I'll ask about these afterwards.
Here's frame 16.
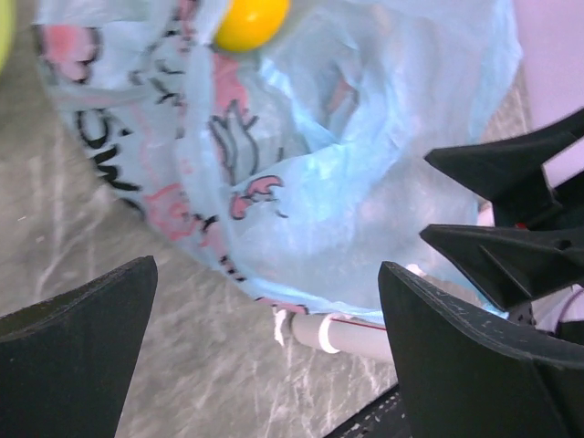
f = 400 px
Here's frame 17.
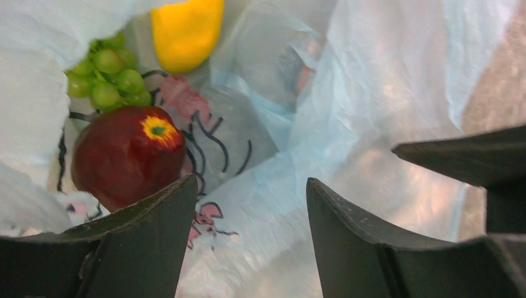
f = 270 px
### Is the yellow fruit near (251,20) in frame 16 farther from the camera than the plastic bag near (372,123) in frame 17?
yes

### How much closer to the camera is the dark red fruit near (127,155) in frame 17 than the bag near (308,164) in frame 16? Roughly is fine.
0.13 metres

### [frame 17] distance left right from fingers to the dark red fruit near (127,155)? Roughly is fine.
0.08 metres to the left

